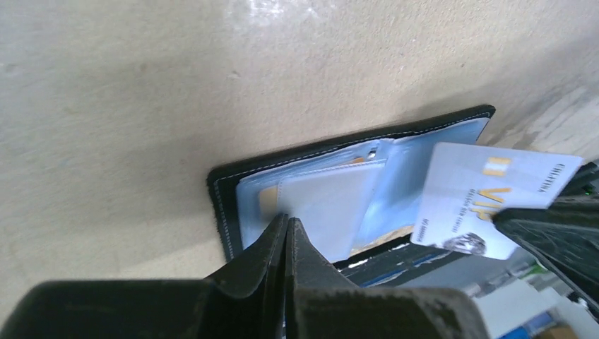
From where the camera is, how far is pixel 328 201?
0.522 ft

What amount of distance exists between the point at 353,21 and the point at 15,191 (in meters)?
0.122

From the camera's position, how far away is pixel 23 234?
10.9 cm

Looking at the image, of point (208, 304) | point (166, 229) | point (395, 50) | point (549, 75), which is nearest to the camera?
point (208, 304)

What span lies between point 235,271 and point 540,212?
0.142m

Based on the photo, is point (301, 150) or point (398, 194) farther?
point (398, 194)

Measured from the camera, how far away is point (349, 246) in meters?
0.203

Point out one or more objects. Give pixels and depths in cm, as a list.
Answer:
- credit cards (494, 201): 14.8 cm

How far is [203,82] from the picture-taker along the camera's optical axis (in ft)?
0.311

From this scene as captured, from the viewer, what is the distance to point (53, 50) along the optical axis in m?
0.073

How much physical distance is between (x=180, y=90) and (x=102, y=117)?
0.024 meters

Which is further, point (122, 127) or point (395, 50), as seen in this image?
point (395, 50)

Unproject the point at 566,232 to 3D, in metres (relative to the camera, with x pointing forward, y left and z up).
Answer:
(0.136, -0.119, -0.027)

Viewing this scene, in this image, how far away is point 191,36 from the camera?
0.084m

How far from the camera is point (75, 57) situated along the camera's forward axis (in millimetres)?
76

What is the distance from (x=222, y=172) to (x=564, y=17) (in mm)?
173

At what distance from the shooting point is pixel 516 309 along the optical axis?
8.247 feet

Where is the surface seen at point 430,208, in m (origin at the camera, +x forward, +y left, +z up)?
(0.165, -0.069, -0.020)
